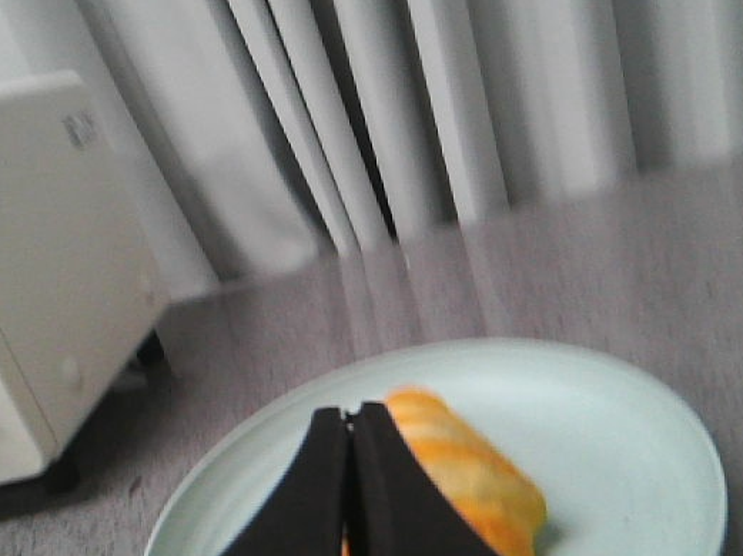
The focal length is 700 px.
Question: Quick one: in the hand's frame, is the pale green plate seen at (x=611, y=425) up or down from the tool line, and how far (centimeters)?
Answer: 8.7 down

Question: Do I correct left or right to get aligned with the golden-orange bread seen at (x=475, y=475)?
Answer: right

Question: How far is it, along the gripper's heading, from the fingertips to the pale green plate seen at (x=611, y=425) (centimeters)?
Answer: 14.0

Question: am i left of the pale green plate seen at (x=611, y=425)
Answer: Yes.

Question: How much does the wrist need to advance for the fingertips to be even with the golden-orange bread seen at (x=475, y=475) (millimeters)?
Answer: 84

